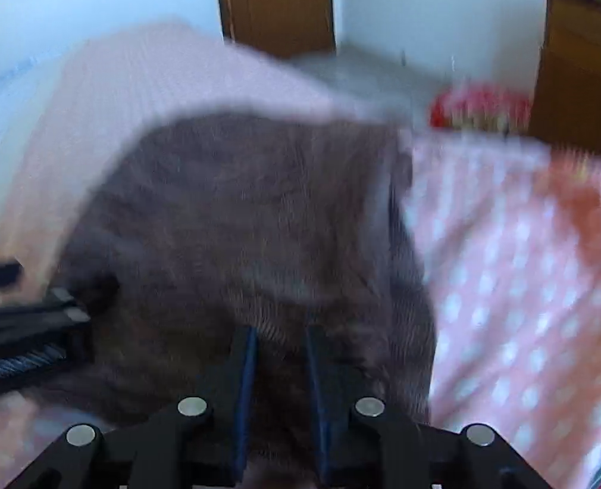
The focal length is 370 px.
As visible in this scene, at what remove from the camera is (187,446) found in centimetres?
6.6

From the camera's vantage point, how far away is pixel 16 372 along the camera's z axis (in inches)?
3.78

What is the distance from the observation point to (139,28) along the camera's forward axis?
1101 mm

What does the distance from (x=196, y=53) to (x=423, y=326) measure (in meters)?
0.712

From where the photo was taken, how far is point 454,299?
0.174 meters

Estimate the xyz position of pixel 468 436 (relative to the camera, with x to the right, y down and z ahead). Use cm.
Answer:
(3.7, 4.2, 6.6)

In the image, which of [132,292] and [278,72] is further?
[278,72]

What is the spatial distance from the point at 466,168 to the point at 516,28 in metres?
1.681

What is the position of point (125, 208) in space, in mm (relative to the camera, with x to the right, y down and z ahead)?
(-102, -21, 195)

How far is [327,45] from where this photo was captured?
254.9 centimetres

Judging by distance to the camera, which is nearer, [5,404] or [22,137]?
[5,404]

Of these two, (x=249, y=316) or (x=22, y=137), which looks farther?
(x=22, y=137)

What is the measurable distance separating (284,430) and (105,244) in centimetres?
13.4

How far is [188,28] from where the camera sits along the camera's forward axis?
949 mm

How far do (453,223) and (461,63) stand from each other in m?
1.959

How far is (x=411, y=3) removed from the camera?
1.794 m

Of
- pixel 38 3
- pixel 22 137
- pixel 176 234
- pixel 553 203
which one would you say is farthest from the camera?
pixel 38 3

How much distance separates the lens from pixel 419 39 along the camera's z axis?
189.2 cm

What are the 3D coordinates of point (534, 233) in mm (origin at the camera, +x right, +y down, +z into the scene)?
(146, -6, 194)

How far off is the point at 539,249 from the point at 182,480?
0.217 m

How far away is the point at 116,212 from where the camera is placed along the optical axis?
7.61 inches

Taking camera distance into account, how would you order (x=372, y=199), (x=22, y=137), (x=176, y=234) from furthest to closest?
1. (x=22, y=137)
2. (x=176, y=234)
3. (x=372, y=199)

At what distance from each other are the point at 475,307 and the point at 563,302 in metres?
0.058
